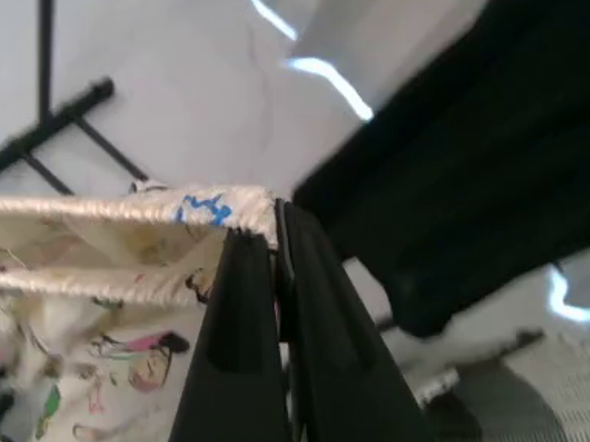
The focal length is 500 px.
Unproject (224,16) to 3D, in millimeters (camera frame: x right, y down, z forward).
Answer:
(-199, -565, 1379)

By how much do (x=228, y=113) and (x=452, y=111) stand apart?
2.794ft

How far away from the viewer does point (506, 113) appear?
40.9 centimetres

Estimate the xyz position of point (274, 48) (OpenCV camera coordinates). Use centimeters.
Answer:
(-6.0, -47.9, 141.0)

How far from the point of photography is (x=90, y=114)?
3.477 feet

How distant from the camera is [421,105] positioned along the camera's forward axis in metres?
0.496

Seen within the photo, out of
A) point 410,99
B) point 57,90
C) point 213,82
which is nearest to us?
point 410,99

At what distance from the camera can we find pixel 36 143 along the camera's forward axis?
949 millimetres

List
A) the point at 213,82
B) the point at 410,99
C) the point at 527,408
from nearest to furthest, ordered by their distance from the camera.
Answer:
the point at 410,99, the point at 527,408, the point at 213,82

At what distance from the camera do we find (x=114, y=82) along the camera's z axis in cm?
112.9

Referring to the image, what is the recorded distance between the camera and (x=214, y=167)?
3.784 ft

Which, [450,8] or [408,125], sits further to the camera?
[450,8]

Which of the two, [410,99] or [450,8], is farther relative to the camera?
[450,8]

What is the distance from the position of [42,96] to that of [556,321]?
1387 millimetres

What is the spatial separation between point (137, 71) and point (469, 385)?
0.979m

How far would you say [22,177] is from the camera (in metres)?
0.929

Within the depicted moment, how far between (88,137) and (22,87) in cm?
18.0

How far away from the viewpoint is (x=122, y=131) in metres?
1.080

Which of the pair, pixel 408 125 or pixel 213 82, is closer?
pixel 408 125

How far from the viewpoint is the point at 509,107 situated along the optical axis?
1.337ft

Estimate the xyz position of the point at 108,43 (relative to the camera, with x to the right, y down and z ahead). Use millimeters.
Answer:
(-450, -428, 1169)

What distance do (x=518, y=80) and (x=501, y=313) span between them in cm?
107.9

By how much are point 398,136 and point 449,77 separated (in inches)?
3.18
